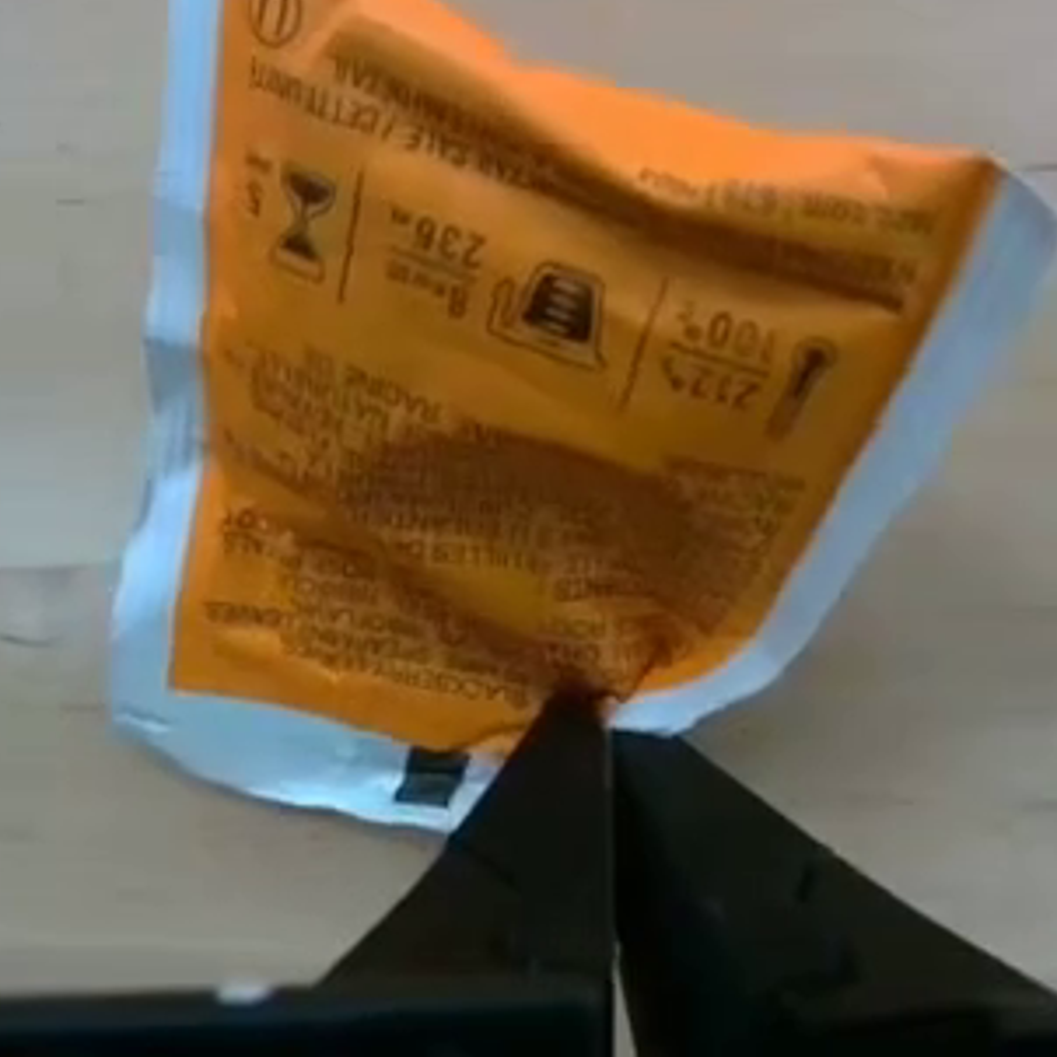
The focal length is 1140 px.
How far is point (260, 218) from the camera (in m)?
0.086
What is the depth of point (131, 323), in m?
0.105
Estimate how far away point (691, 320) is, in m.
0.081
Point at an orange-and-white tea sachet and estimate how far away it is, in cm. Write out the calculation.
Pixel: (558, 411)
Opposite edges: (146, 311), (863, 562)
Size in pixels = √((863 − 146)² + (562 − 311)²) = 760 px
Physical size ≈ 6.2 cm
Distance = focal length × physical size / size in pixels = 1140 × 6.2 / 760 = 9.3 cm
